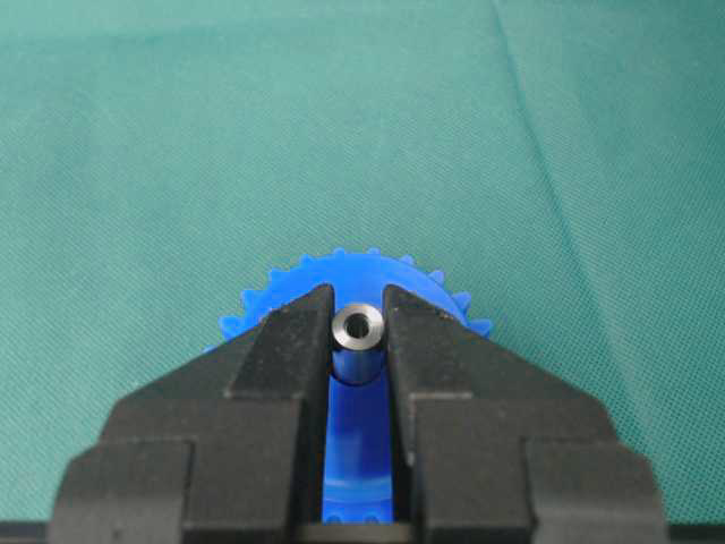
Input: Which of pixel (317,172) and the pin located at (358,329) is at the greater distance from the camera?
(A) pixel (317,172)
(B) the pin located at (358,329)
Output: (A)
